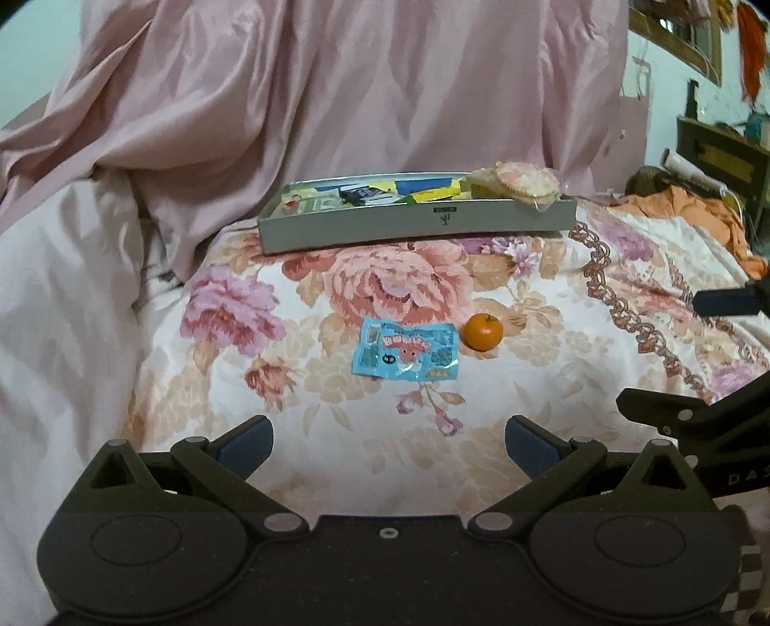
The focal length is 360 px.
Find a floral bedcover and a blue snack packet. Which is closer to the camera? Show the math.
Floral bedcover: at (595, 309), depth ≈ 37.0 cm
Blue snack packet: at (418, 353), depth ≈ 30.9 cm
Comparison: 30.9 < 37.0
Closer to the camera: blue snack packet
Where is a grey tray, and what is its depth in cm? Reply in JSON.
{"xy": [340, 227], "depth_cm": 33.0}
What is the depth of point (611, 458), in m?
0.08
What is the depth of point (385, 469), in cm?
23.3
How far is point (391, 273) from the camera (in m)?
0.34
